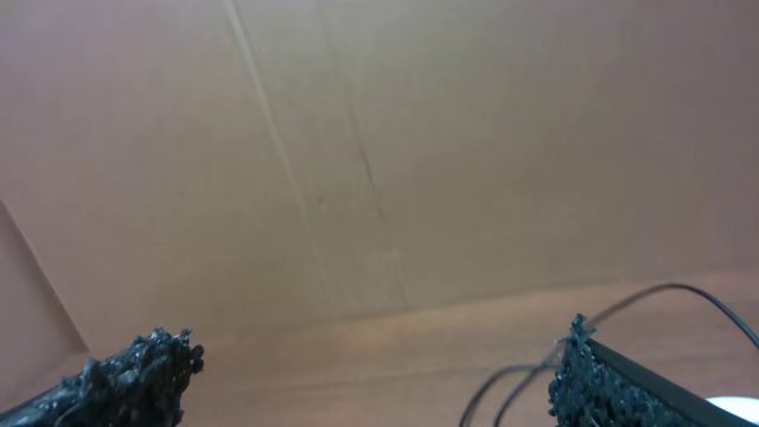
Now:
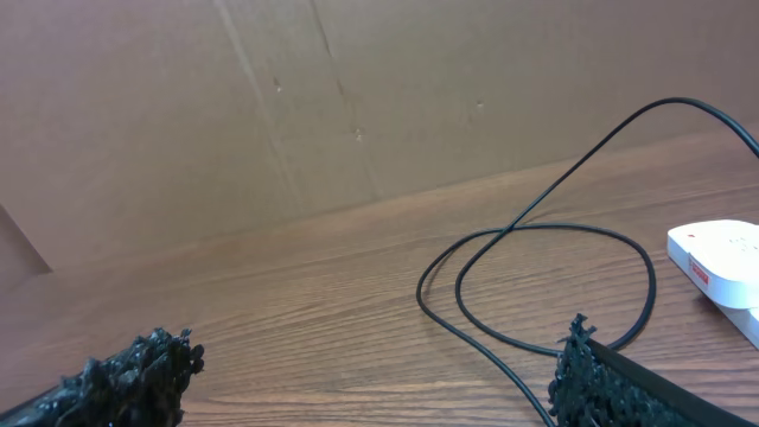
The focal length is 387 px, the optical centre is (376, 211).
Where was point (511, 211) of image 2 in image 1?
[544, 344]
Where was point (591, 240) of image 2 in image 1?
hidden
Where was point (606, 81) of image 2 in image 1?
[628, 219]
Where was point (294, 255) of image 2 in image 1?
[332, 368]
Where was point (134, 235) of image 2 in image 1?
[173, 323]
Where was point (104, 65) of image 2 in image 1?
[166, 177]
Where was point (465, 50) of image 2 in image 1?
[497, 186]
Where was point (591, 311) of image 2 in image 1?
out of view
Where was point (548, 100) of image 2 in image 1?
[574, 232]
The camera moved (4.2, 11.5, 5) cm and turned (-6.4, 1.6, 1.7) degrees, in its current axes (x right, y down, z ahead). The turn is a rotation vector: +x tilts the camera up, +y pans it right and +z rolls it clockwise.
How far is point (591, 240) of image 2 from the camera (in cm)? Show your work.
Match in image 1: hidden, so can't triangulate
Depth by eye: about 39.2 cm
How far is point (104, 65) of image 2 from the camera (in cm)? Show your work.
Match in image 1: (166, 177)
Lens distortion: small
Without the rotation = (166, 177) rotated by (6.4, -1.6, -1.7) degrees = (147, 139)
Parallax in y = 139 - 65 = 74 px
Pixels from centre = 139 - 211 = -72 px
Depth = (focal length * move down - pixels from centre * move ahead) / parallax = (387 * 11.5 - (-72) * 5) / 74 = (4450.5 - (-360)) / 74 = 4810.5 / 74 = 65.0 cm
